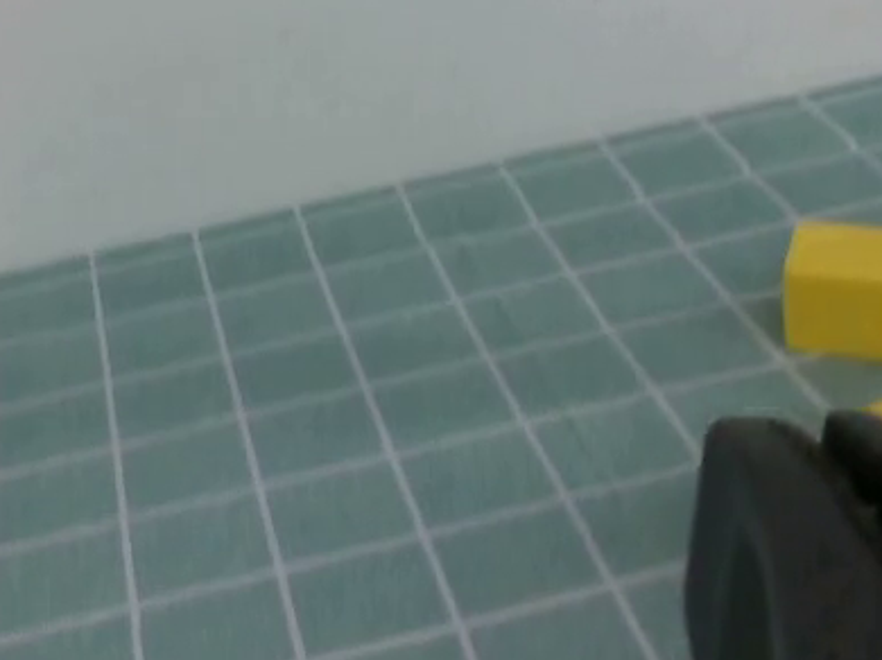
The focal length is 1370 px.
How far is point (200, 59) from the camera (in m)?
0.66
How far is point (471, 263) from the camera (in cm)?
63.5
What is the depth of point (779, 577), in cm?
8.8
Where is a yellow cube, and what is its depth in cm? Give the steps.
Position in the image: (844, 267)
Opposite edges: (838, 352), (848, 224)
Size in the image = √((848 - 838)² + (352 - 224)²) = 128 px
Real size ≈ 5.0 cm
Distance from the camera = focal length × real size / size in the image = 1370 × 5.0 / 128 = 53.5 cm
